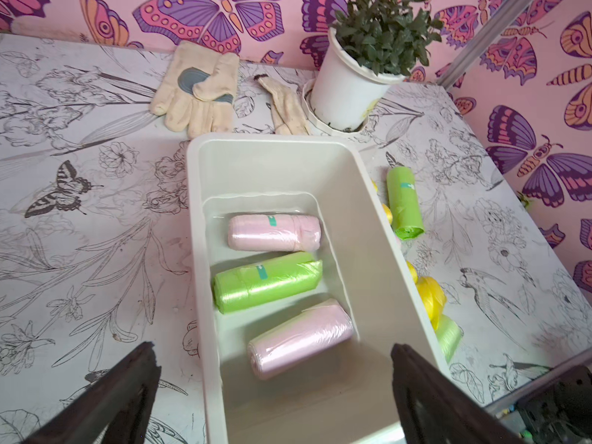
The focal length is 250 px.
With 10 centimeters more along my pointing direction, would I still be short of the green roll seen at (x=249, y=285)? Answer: Yes
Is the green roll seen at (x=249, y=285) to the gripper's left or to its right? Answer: left
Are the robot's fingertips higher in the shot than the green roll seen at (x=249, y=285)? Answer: No
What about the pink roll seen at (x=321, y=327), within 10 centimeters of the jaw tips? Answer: No
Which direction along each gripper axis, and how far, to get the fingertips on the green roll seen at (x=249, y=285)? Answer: Left 3.3 centimeters, then down 12.3 centimeters, then forward 17.9 centimeters
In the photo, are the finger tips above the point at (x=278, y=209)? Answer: No
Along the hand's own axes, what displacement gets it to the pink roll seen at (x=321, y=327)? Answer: Right 5.6 centimeters, then down 16.7 centimeters, then forward 15.7 centimeters
